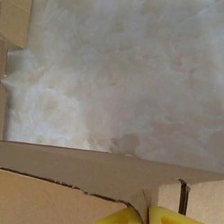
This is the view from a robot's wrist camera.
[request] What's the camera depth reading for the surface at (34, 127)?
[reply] 41.4 cm.
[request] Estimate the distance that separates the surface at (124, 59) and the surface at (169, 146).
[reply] 12.0 cm.
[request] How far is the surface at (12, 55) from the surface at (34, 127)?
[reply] 14.0 cm.
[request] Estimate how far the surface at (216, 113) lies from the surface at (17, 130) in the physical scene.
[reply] 30.6 cm.
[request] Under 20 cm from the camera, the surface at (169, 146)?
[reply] No.
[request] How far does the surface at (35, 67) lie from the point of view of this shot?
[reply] 43.2 cm.
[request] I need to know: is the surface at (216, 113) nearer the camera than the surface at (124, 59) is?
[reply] Yes.
